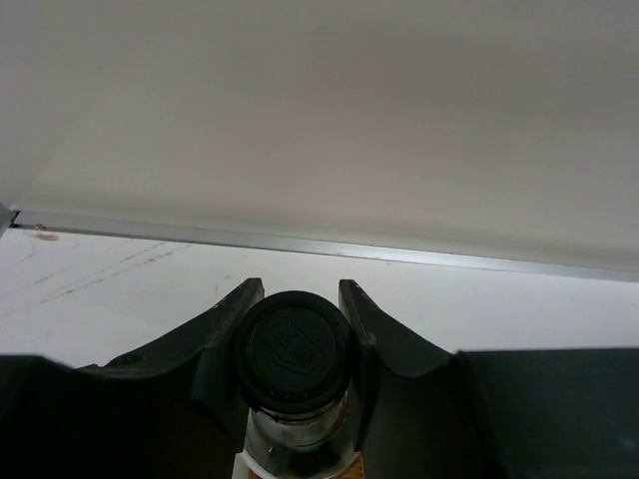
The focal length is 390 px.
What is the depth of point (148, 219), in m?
0.535
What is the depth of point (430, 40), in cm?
30.6
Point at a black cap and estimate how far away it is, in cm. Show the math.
Position in the image: (292, 338)
Endpoints: (292, 291), (292, 413)
Apparent size = 413 - 291 = 122 px
Physical size ≈ 3.2 cm
Depth = focal length × physical size / apparent size = 390 × 3.2 / 122 = 10.2 cm
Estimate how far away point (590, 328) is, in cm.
49.7
